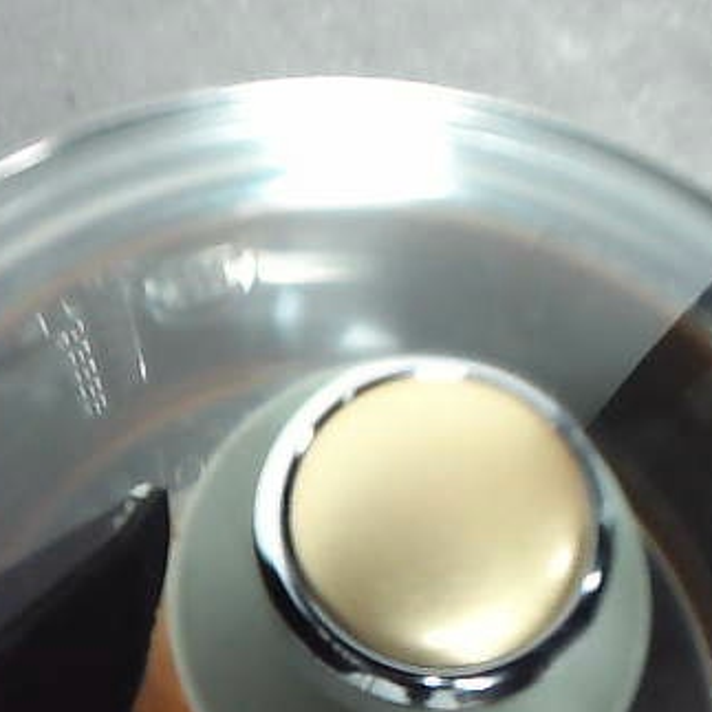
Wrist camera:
In the gripper's forward direction, the gap from the tips to the lid at (58,336) measures 8.0 cm.
Relative to the gripper, the lid at (58,336) is on the left.
